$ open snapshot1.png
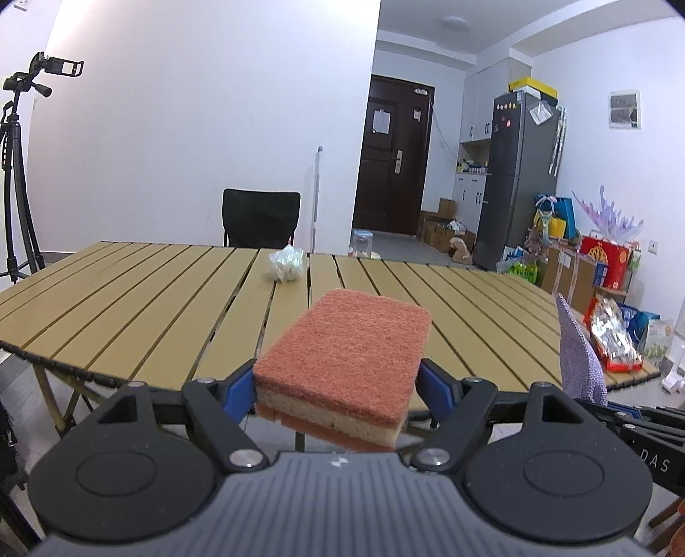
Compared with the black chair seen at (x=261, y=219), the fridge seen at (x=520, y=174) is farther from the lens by 100 cm.
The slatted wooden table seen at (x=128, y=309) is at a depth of 38 cm.
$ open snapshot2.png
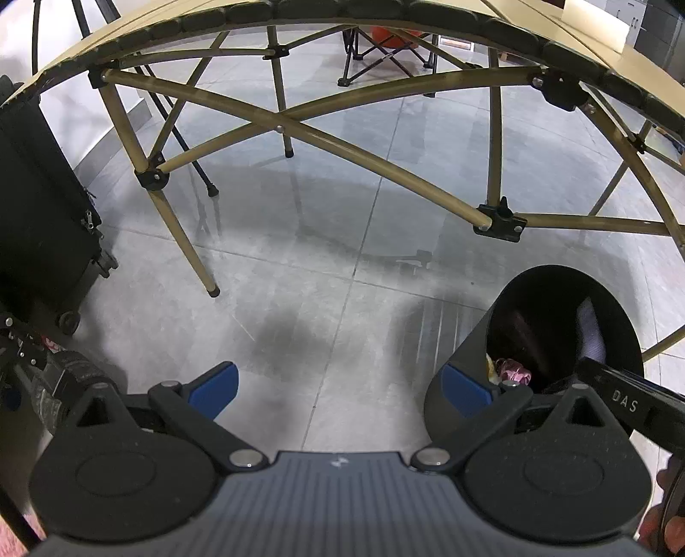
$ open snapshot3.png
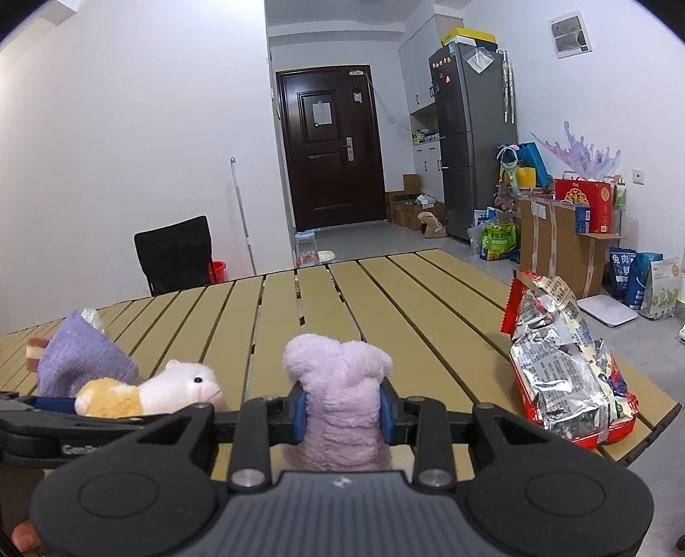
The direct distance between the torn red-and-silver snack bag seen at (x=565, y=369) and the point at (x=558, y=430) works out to 5 cm.
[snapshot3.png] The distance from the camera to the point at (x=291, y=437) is 9 cm.
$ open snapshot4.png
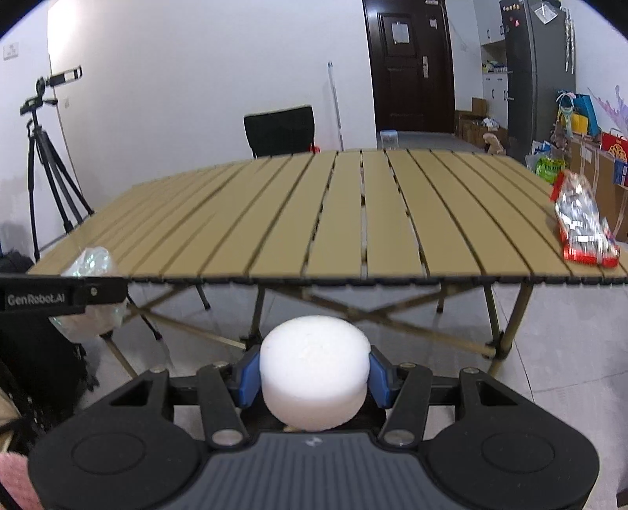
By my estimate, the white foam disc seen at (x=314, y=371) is 11 cm from the camera.
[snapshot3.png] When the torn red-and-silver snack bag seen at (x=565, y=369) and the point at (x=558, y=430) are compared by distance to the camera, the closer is the point at (x=558, y=430).
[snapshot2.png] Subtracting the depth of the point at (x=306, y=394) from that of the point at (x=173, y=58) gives -23 cm.
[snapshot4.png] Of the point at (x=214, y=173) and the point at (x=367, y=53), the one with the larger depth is the point at (x=367, y=53).
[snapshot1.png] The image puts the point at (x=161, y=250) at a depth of 67 cm.
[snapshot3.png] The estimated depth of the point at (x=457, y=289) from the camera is 43 cm.
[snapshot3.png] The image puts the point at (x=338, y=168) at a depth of 371 cm.
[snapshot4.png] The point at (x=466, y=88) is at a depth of 294 cm.
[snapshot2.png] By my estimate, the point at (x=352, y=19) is 11 cm from the camera.
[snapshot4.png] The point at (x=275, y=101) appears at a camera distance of 163 cm.
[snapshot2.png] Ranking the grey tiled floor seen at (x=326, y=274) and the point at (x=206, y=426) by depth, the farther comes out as the grey tiled floor seen at (x=326, y=274).
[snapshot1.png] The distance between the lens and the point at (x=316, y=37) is 153 cm.
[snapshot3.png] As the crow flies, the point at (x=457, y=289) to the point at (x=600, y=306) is 141 cm.
